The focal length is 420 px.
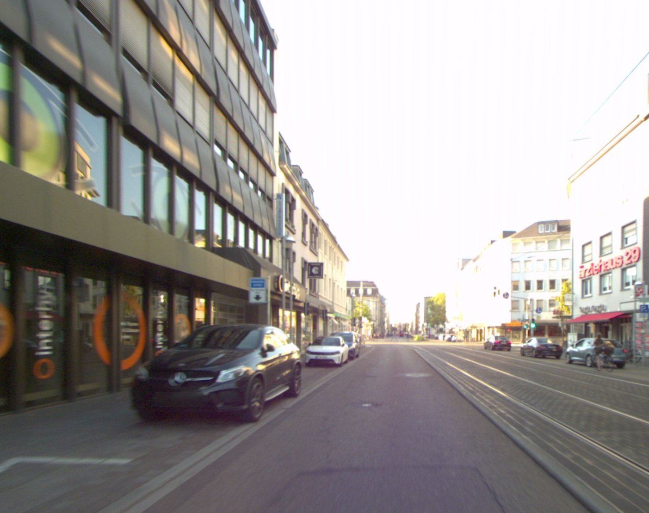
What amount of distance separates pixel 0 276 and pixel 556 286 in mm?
64730

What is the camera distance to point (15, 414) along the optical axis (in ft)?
26.3

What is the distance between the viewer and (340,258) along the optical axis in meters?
50.0

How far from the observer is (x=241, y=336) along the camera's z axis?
341 inches

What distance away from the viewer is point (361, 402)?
971 cm

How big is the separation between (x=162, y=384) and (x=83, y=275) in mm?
4353

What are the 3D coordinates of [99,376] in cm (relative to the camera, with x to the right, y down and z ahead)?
(-514, 288, 1058)

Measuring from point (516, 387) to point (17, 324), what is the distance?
11.4m

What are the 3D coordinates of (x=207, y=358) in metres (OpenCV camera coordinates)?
(-1.95, 1.80, 7.52)

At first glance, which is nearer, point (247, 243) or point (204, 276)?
point (204, 276)

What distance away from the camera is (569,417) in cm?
675

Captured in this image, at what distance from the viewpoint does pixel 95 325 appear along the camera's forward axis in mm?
10415

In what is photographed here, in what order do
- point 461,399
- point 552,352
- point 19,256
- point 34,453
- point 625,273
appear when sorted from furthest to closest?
1. point 625,273
2. point 552,352
3. point 461,399
4. point 19,256
5. point 34,453

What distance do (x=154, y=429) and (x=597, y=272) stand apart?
34767 millimetres

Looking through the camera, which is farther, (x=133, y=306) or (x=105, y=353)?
(x=133, y=306)

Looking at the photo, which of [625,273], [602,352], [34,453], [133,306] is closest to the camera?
[34,453]

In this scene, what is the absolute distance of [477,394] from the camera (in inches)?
387

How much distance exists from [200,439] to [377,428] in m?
2.86

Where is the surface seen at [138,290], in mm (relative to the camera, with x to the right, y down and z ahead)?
(-4844, 1047, 12435)

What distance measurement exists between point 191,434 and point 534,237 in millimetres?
64660

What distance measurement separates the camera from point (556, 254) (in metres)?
59.6

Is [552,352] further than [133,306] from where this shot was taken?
Yes

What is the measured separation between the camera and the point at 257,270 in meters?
16.0
